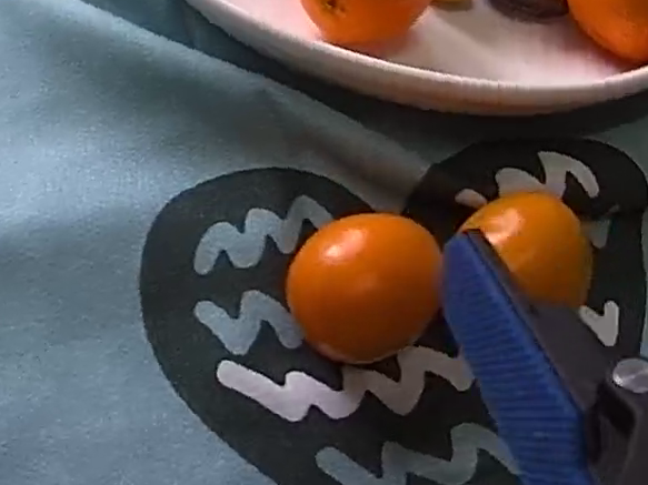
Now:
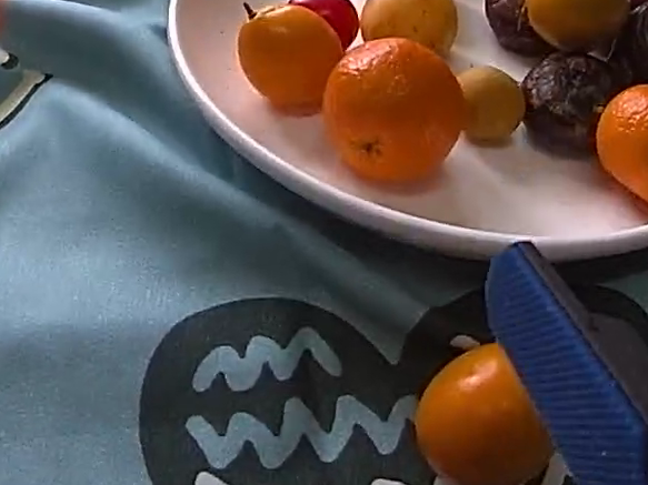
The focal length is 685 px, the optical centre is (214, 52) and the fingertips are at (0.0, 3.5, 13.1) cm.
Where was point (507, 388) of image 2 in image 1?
[527, 242]
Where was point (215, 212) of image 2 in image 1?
[189, 83]
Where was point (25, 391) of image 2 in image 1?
[8, 300]
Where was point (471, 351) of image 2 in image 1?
[482, 208]
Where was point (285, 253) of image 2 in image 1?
[269, 120]
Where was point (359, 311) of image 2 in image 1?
[356, 173]
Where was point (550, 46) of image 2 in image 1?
out of view
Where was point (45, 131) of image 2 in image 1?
out of view
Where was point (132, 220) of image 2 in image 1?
[95, 102]
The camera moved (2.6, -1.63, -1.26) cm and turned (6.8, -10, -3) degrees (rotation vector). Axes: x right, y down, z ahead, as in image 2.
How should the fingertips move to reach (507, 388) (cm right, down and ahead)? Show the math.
In image 1: (527, 242)
Lens distortion: noticeable, but triangulation still works here
Corrected for the turn = (527, 242) rotated by (-6.8, 10, 3) degrees = (690, 381)
Disparity in x = 690 - 507 = 183 px
Pixels from centre = 690 - 214 = 476 px
Depth = (focal length * move right - pixels from centre * move ahead) / disparity = (685 * 2.6 - 476 * (-1.26)) / 183 = (1781 - (-599.76)) / 183 = 2380.76 / 183 = 13.0 cm
Right of the camera ~ 6.6 cm
Down from the camera ~ 7.6 cm
From the fingertips = (right, down, depth) - fingertips = (6.6, 7.6, 13.0) - (0.0, 3.5, 13.1) = (6.6, 4.1, -0.1) cm
If I closed now, would that point be between the fingertips? no
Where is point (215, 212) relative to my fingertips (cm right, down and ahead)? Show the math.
In image 1: (189, 83)
Lens distortion: small
Corrected for the turn = (189, 83) rotated by (-6.8, 10, 3) degrees = (306, 168)
Disparity in x = 306 - 215 = 91 px
Pixels from centre = 306 - 214 = 92 px
Depth = (focal length * move right - pixels from centre * move ahead) / disparity = (685 * 2.6 - 92 * (-1.26)) / 91 = (1781 - (-115.92)) / 91 = 1896.92 / 91 = 20.8 cm
Right of the camera = (x - centre x) * depth / focal length = (215 - 214) * 20.8 / 685 = 0.0 cm
Down from the camera = (y - centre y) * depth / focal length = (212 - 52) * 20.8 / 685 = 4.9 cm
From the fingertips = (right, down, depth) - fingertips = (0.0, 4.9, 20.8) - (0.0, 3.5, 13.1) = (0.0, 1.4, 7.7) cm
If I closed now, would that point be between the fingertips? no
